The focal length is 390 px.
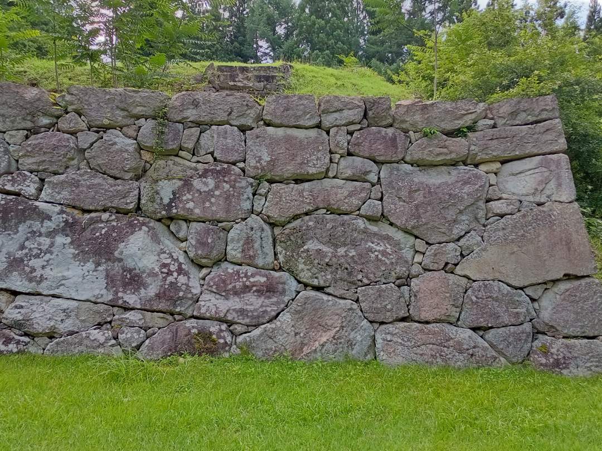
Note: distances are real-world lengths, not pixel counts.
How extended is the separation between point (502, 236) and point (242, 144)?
2.64 meters

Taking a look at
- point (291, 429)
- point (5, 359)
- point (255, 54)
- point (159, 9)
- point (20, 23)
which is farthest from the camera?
point (255, 54)

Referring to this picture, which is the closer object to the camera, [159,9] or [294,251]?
[294,251]

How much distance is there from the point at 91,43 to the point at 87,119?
1.54 meters

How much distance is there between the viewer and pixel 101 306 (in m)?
3.60

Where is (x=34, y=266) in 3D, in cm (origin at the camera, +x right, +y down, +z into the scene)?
(-245, 38, 354)

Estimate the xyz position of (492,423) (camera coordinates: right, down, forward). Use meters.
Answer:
(1.30, 1.35, 2.62)

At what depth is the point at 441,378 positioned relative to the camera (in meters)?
3.27

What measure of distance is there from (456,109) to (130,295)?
3.60 m

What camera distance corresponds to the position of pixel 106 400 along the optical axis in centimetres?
279

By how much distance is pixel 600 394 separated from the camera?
303cm

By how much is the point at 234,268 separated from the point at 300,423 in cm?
157

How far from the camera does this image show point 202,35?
5.69 m

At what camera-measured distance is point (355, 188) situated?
3783 millimetres

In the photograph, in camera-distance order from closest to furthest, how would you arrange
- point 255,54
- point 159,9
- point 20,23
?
point 159,9
point 20,23
point 255,54

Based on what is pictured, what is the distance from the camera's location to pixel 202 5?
6.23 metres

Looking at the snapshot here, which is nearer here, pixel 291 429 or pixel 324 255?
pixel 291 429

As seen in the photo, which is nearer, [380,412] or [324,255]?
[380,412]

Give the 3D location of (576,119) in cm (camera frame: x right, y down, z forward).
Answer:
(362, -139, 508)

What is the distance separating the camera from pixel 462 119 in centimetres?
378

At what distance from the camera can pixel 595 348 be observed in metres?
3.46

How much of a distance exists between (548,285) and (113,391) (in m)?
3.86

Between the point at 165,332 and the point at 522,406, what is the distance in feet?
9.83
